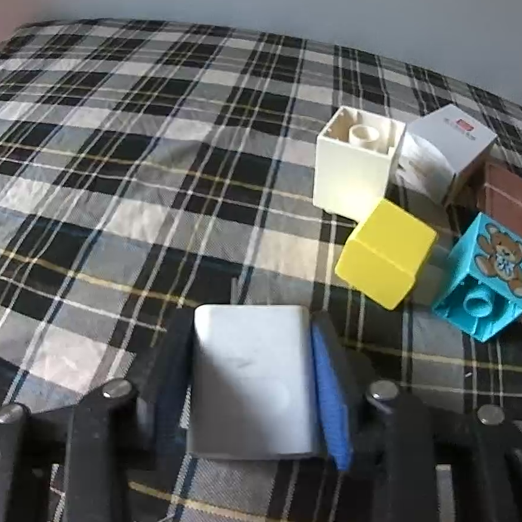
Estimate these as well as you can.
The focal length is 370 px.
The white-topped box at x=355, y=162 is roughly 3 cm across.
